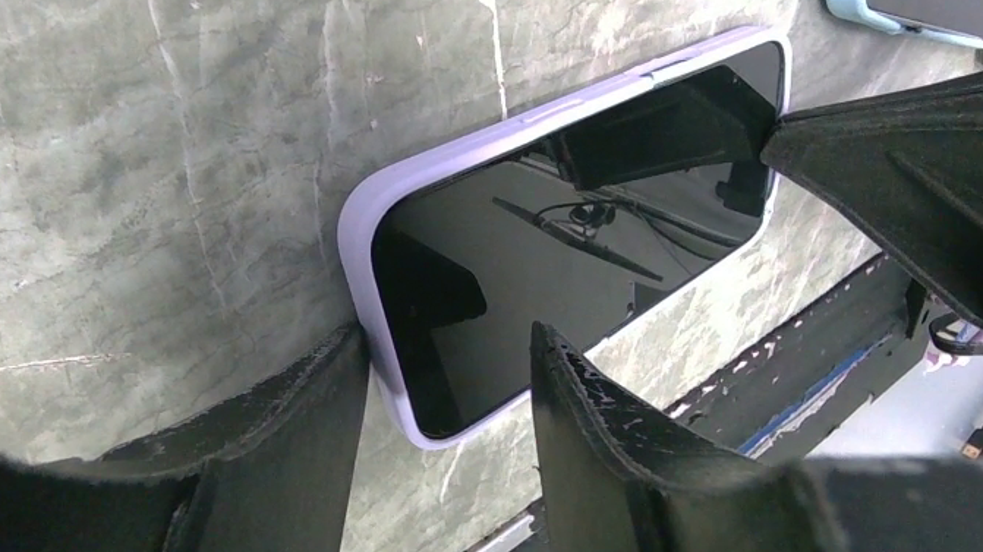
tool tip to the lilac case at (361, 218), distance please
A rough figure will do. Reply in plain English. The lilac case at (361, 218) sits 4 cm from the gripper's fingertips.
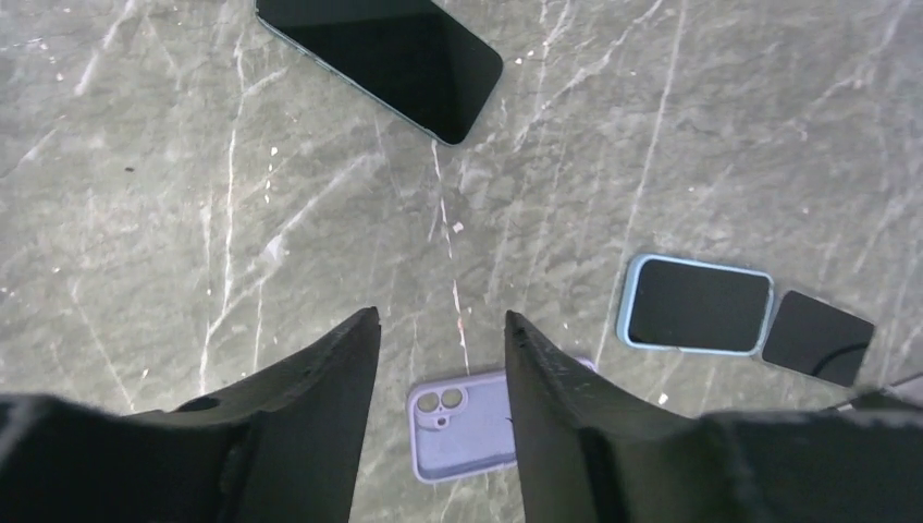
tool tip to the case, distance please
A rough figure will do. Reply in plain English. The case sits 23 cm from the gripper's fingertips.
